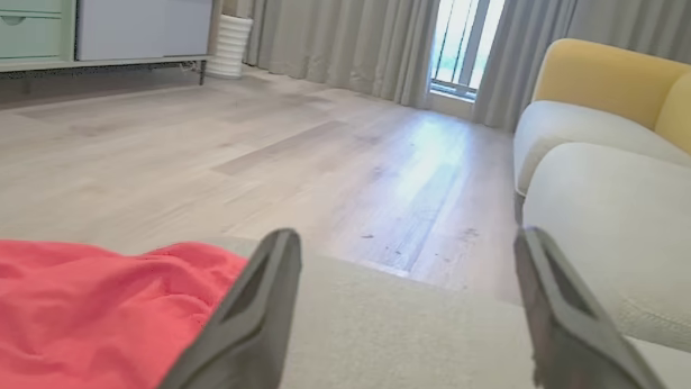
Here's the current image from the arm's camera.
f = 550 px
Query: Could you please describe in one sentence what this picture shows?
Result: A gripper's two grey fingers are above a pale surface with a crumpled red cloth on it, in a room with a light wood floor, a white and yellow sofa, grey curtains and a cabinet.
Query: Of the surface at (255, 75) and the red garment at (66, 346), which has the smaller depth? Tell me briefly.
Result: Going with the red garment at (66, 346).
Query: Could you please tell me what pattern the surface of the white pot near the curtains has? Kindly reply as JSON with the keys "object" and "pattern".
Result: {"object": "white pot", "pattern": "ridged"}
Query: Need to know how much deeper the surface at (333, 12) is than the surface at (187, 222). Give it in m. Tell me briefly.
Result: By about 2.4 m.
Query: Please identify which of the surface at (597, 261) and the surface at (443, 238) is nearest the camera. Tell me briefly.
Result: The surface at (597, 261), it seems.
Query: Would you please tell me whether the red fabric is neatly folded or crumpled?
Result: Crumpled
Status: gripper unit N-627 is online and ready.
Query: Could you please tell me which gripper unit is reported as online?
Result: N-627
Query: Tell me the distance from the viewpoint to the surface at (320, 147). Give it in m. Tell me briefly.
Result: Around 2.3 m.
